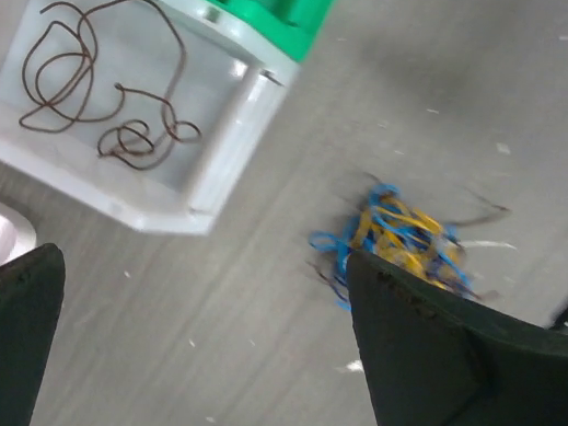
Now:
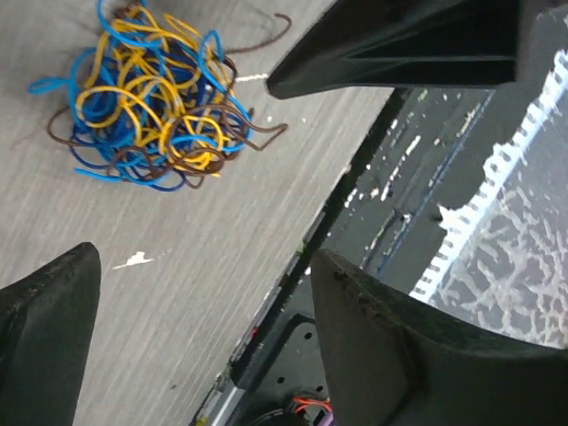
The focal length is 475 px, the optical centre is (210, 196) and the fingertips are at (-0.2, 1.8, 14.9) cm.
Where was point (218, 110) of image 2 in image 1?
[447, 278]
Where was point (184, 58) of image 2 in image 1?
[423, 236]
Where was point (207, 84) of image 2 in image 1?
[438, 258]
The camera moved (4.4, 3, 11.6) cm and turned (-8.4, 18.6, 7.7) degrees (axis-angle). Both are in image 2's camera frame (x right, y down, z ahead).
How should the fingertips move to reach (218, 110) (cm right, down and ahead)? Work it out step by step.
Same point in image 1: (447, 278)
Lens distortion: small
Without the rotation = (447, 278) rotated by (8.4, -18.6, -7.7) degrees = (278, 183)
Shift in y = 183 − 110 = 73 px
Pixels from centre = 183 − 196 = -13 px
Depth = (focal length × move down − pixels from centre × move ahead) ÷ shift = (475 × 3 − (-13) × 11.6) ÷ 73 = (1425 − (-150.8)) ÷ 73 = 1575.8 ÷ 73 = 21.6 cm
Right of the camera = (x − centre x) × depth ÷ focal length = (218 − 210) × 21.6 ÷ 475 = 0.4 cm
Down from the camera = (y − centre y) × depth ÷ focal length = (110 − 196) × 21.6 ÷ 475 = -3.9 cm
Offset = (right, down, depth) − fingertips = (0.4, -3.9, 21.6) − (-0.2, 1.8, 14.9) = (0.6, -5.7, 6.7) cm
If I closed now, would that point be between the fingertips? no
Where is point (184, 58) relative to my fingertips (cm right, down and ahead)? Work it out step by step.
Same point in image 1: (423, 236)
Lens distortion: small
Without the rotation = (423, 236) rotated by (8.4, -18.6, -7.7) degrees = (255, 149)
Shift in y = 149 − 58 = 91 px
Pixels from centre = 149 − 196 = -47 px
Depth = (focal length × move down − pixels from centre × move ahead) ÷ shift = (475 × 3 − (-47) × 11.6) ÷ 91 = (1425 − (-545.2)) ÷ 91 = 1970.2 ÷ 91 = 21.7 cm
Right of the camera = (x − centre x) × depth ÷ focal length = (184 − 210) × 21.7 ÷ 475 = -1.2 cm
Down from the camera = (y − centre y) × depth ÷ focal length = (58 − 196) × 21.7 ÷ 475 = -6.3 cm
Offset = (right, down, depth) − fingertips = (-1.2, -6.3, 21.7) − (-0.2, 1.8, 14.9) = (-1.0, -8.1, 6.8) cm
If I closed now, would that point be between the fingertips? no
